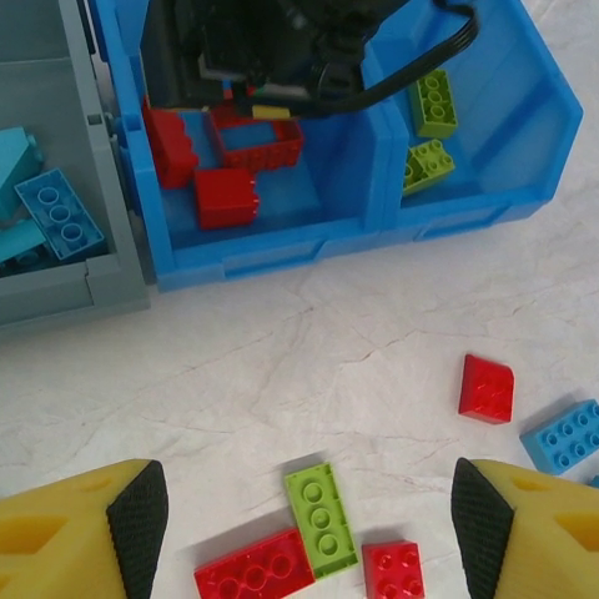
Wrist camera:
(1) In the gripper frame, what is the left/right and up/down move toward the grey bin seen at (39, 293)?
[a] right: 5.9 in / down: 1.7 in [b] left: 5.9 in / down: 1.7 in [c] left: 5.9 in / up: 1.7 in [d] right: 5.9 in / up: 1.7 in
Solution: b
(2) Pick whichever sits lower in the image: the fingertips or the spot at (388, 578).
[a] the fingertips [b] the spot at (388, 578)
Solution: b
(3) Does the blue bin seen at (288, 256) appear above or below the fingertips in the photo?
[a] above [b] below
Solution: a
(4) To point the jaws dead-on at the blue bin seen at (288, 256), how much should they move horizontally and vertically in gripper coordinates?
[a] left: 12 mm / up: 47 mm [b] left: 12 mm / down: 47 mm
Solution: b
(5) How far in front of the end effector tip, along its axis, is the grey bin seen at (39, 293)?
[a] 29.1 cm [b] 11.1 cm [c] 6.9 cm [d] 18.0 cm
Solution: d
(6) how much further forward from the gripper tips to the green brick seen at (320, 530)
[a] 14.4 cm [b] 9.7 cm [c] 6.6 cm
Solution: a
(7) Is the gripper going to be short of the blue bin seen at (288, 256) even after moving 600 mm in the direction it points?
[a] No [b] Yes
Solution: a
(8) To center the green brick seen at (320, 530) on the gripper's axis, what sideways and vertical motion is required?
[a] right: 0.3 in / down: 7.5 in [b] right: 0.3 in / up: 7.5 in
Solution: a
